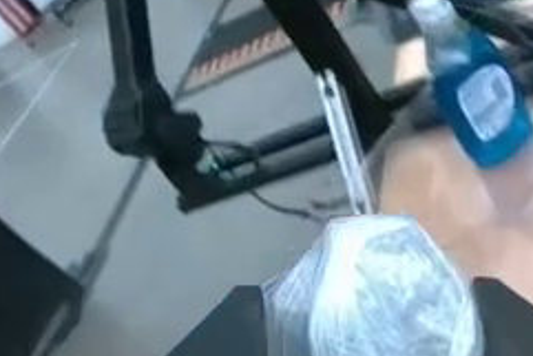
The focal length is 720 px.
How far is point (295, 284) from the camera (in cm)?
9.5
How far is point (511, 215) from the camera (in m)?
0.596
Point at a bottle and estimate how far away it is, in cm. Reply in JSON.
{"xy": [478, 91], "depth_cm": 60.8}
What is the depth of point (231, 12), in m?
3.961
